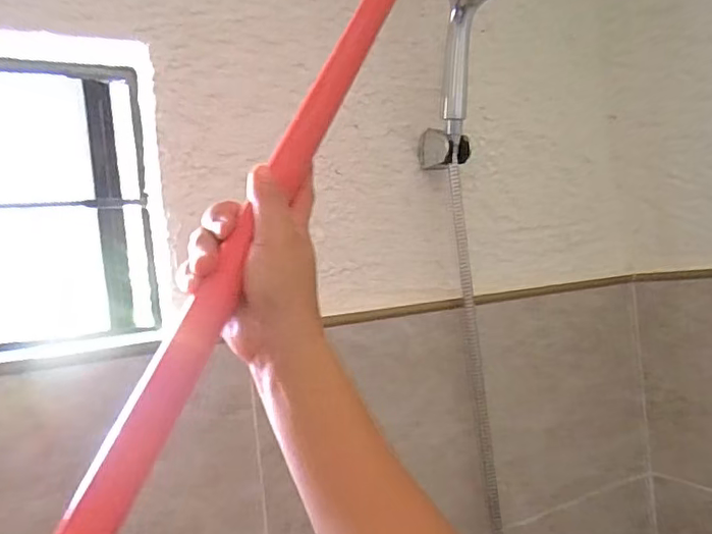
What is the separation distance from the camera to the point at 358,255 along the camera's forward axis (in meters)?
0.673

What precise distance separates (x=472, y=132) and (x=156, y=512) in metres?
0.575

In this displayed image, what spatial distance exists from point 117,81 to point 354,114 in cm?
28.1

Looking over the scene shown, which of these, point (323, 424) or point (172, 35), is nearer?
point (323, 424)

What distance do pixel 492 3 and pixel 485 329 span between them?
1.418ft

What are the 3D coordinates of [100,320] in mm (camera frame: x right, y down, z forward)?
(-287, 60, 662)

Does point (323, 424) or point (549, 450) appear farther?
point (549, 450)

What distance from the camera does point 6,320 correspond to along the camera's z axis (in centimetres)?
61.2

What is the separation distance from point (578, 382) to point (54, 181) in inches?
27.75

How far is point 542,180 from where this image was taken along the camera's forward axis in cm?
79.8

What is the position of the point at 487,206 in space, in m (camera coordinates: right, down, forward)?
(0.180, -0.083, 0.772)

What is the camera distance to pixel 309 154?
403 mm

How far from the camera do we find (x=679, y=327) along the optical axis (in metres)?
0.774

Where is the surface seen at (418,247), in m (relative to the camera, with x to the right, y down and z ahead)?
(0.079, -0.025, 0.721)

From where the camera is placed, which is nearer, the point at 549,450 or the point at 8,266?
the point at 8,266

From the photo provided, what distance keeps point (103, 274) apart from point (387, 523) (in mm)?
485

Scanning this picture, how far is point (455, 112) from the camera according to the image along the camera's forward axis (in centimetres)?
68.6

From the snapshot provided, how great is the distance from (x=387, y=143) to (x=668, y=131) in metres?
0.418

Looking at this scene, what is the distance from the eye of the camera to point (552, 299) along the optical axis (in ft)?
2.514

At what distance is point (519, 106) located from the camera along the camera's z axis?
79.8 centimetres

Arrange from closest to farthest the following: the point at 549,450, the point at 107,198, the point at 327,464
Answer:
the point at 327,464 < the point at 107,198 < the point at 549,450

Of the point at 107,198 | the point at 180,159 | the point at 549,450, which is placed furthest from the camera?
the point at 549,450

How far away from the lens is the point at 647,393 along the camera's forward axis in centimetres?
84.5
